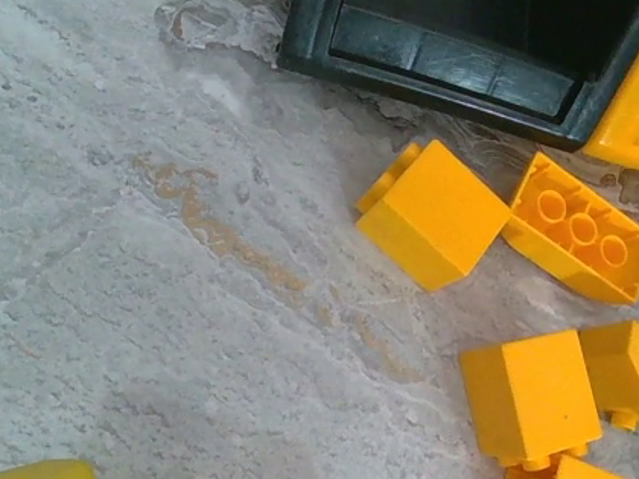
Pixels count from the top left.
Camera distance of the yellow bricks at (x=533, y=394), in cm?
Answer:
18.8 cm
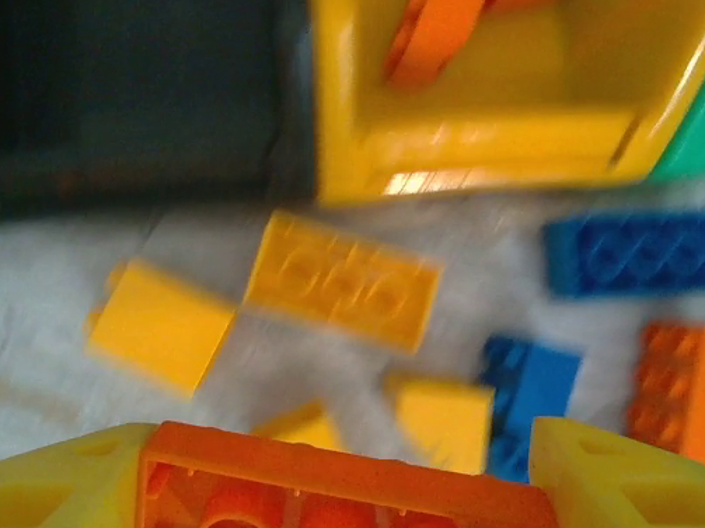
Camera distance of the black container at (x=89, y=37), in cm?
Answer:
20.5 cm
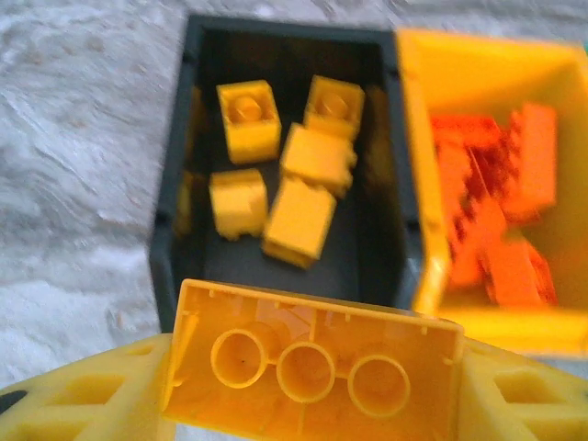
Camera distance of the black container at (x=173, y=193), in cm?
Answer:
16.0 cm
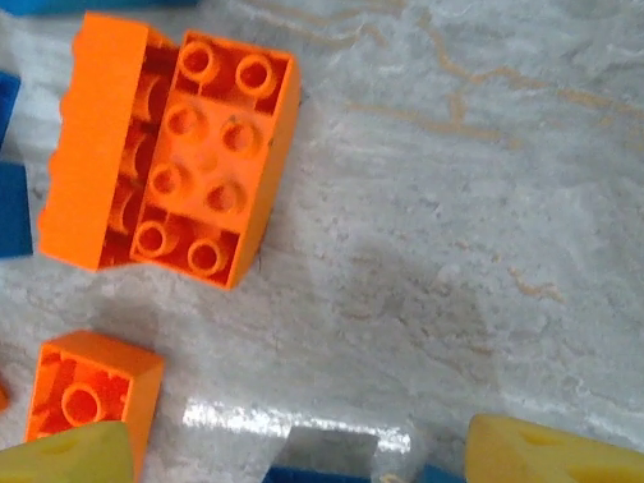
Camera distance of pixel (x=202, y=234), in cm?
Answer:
13.8 cm
